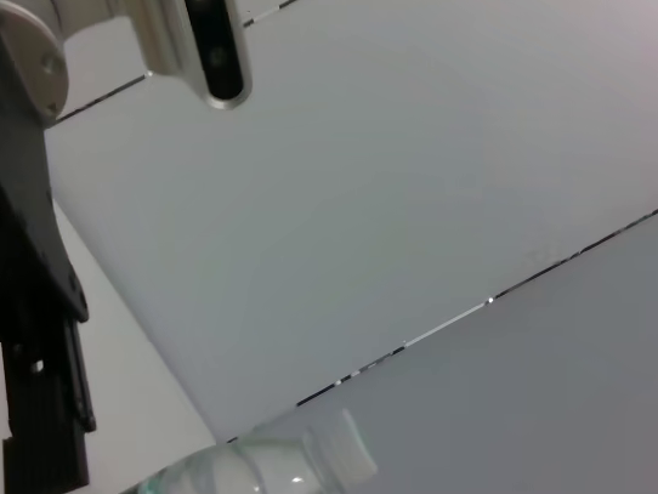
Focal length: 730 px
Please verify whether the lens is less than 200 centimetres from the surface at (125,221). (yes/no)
yes

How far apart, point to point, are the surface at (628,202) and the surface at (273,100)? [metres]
around 0.426 metres

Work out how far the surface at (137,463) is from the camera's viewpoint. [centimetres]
around 58.4 centimetres

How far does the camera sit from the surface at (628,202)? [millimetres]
around 853 millimetres

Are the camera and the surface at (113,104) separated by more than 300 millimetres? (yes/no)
yes

